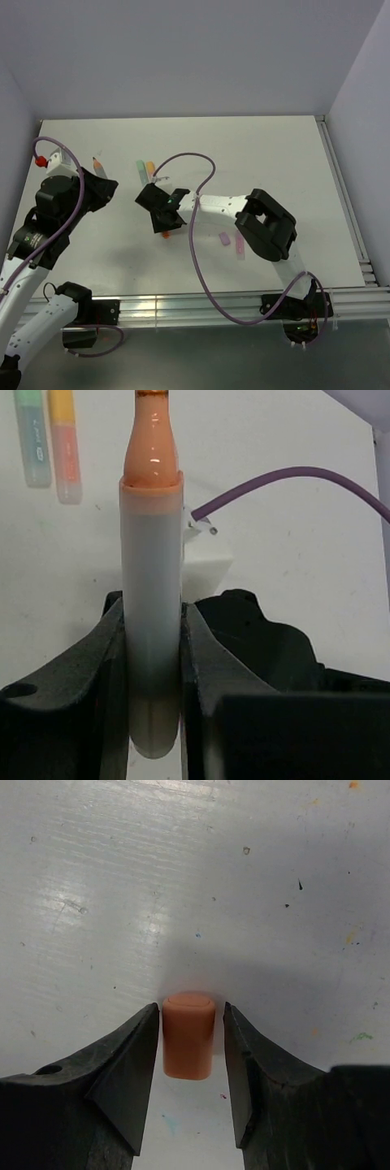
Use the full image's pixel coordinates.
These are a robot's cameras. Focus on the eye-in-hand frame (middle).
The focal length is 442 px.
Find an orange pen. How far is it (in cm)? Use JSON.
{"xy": [153, 555], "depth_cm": 9.8}
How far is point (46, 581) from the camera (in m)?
0.402
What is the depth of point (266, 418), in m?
0.662
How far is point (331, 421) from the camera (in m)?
0.781
